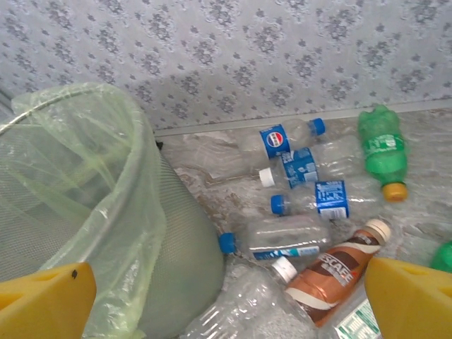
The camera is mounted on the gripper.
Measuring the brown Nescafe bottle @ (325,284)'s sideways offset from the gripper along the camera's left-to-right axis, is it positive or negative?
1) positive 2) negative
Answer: 1
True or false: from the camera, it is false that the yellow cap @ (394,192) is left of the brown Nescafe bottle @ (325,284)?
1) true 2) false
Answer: 1
